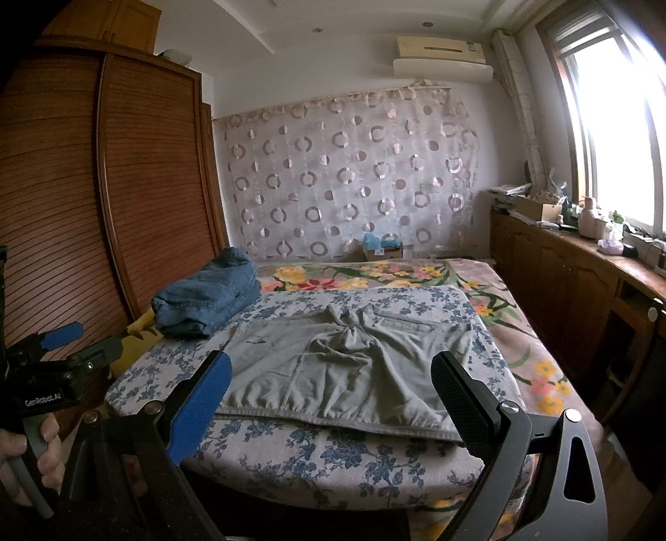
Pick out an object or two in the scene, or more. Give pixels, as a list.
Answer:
- bed [333,454]

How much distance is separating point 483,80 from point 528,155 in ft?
2.545

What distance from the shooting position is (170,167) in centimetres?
102.8

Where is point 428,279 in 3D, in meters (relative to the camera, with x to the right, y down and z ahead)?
(0.513, -0.054, 1.378)

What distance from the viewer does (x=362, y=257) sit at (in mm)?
2438

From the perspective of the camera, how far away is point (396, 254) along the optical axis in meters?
2.152

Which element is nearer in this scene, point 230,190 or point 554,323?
point 554,323

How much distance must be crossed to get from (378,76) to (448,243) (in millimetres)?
1603

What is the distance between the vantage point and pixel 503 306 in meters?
0.971

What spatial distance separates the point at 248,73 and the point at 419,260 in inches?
91.11

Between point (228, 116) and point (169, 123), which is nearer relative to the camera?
point (169, 123)

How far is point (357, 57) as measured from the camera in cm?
172.2

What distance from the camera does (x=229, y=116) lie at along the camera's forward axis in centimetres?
206.6

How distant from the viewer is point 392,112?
189.6cm

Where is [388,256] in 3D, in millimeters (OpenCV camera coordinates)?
(464, -261, 2138)

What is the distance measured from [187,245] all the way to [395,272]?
1127 mm

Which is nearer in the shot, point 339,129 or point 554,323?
point 554,323

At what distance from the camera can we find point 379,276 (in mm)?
1476
